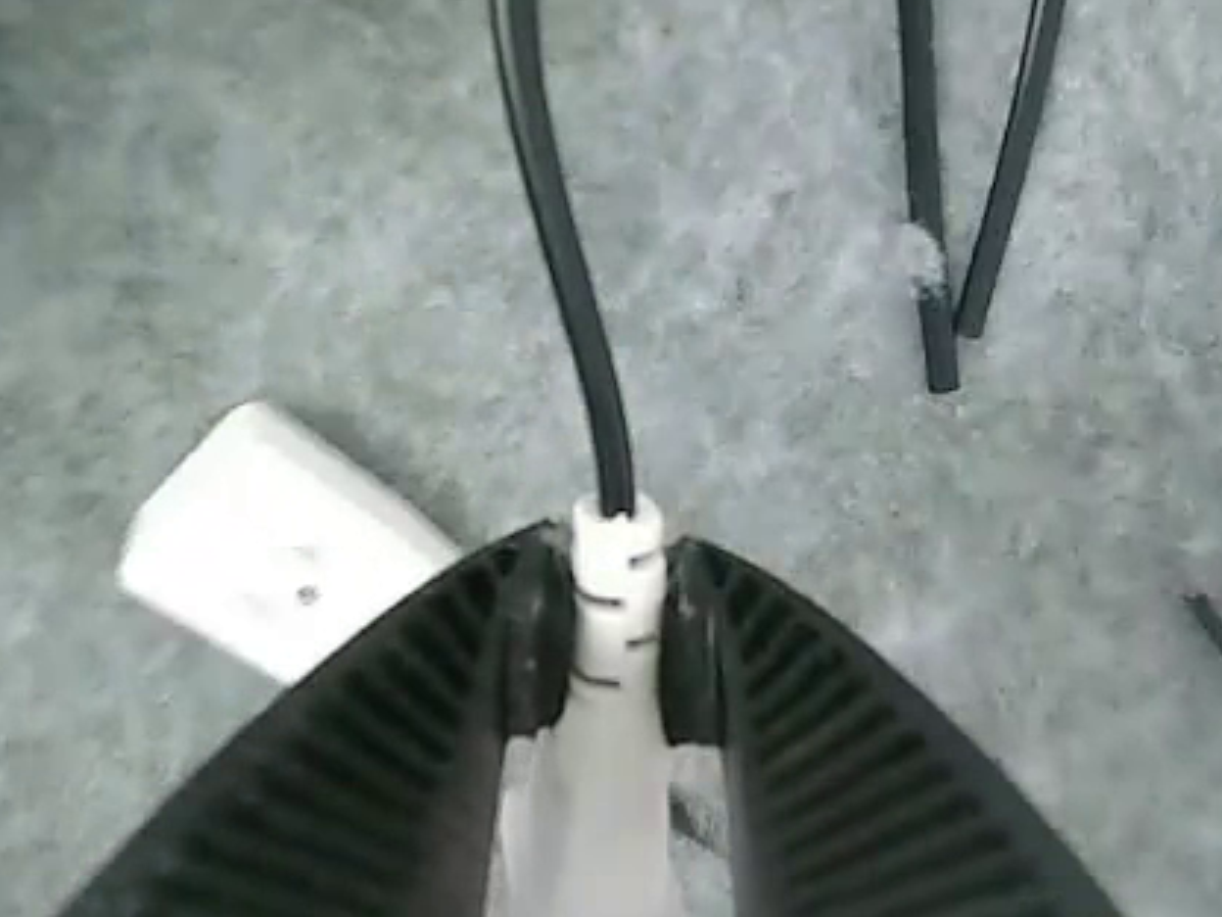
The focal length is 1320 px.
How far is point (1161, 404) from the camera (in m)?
0.240
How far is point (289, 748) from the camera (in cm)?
9.2
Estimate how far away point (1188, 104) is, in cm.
22.4
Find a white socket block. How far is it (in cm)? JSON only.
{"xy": [271, 539], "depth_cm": 21.2}
